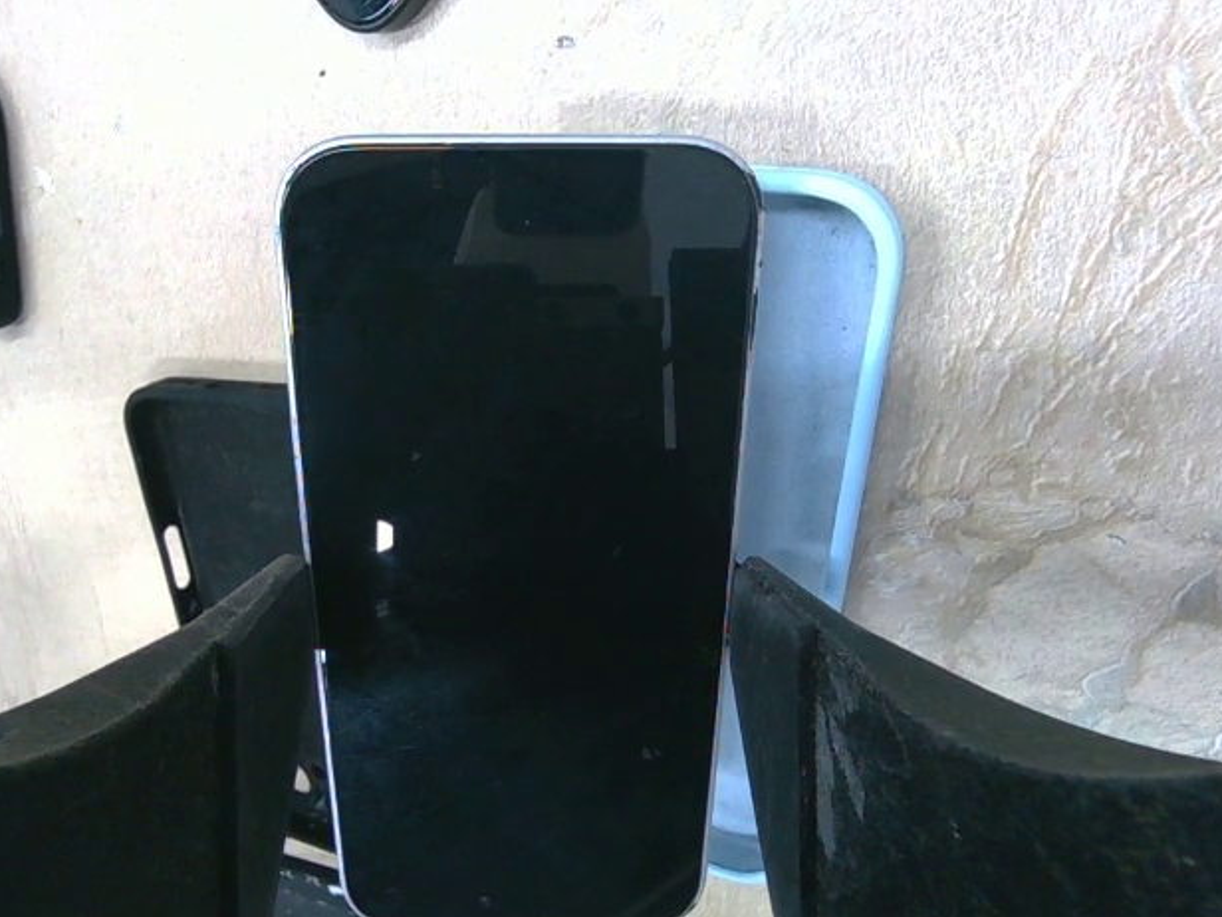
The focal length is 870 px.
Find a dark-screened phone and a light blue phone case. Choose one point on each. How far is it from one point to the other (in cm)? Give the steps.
Dark-screened phone: at (518, 497), depth ≈ 13.7 cm
Light blue phone case: at (822, 395), depth ≈ 14.6 cm
Gap in the image plane ≈ 5.4 cm
Depth gap = 14.6 - 13.7 = 0.9 cm
Total distance = √(gap in the image plane² + depth gap²) = √(5.4² + 0.9²) = 5.5 cm
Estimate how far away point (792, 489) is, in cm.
15.6
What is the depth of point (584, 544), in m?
0.14
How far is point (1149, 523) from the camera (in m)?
0.14
